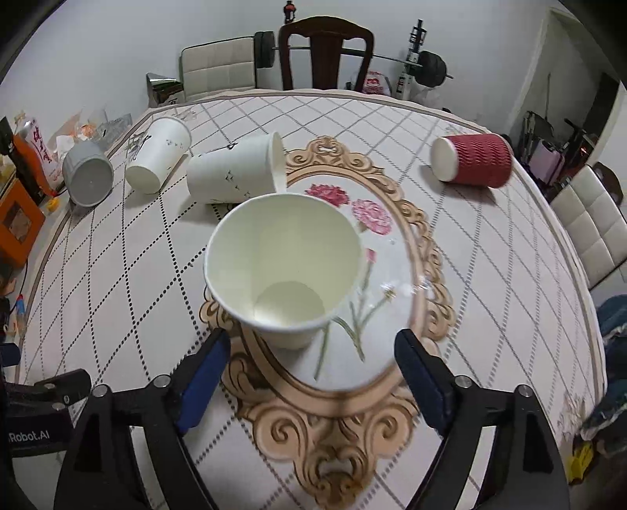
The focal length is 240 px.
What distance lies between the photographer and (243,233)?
5.11 inches

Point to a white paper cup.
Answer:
(284,271)

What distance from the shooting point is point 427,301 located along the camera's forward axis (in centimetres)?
19.4

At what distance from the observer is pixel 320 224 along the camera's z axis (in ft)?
0.44

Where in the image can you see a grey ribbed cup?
(88,177)

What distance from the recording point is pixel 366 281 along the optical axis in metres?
0.20

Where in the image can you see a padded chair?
[588,224]

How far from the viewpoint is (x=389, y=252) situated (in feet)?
0.72

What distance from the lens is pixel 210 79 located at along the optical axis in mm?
891

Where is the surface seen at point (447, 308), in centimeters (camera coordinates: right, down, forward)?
(12.2, 3.7, 19.1)

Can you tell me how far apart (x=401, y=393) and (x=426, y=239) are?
15.4 cm

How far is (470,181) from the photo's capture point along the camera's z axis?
26.3 centimetres

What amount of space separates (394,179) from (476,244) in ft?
0.43

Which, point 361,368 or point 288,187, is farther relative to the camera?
point 288,187

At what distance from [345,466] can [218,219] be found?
0.25m

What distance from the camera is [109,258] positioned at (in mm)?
201

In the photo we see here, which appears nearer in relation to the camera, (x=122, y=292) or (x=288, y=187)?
(x=122, y=292)

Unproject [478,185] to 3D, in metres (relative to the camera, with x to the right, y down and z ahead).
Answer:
(0.241, -0.117, 0.274)

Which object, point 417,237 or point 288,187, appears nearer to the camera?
point 417,237

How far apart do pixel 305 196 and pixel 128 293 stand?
0.632 feet

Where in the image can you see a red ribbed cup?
(472, 159)
